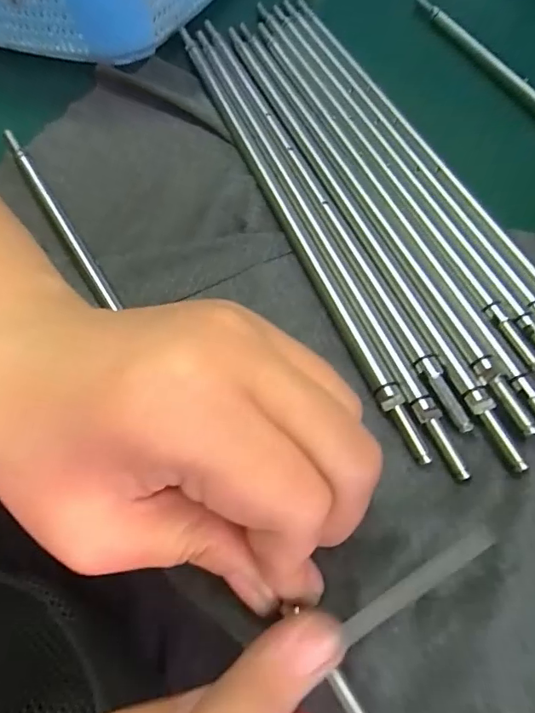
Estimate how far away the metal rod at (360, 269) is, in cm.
20.6
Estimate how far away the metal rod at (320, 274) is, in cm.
20.7
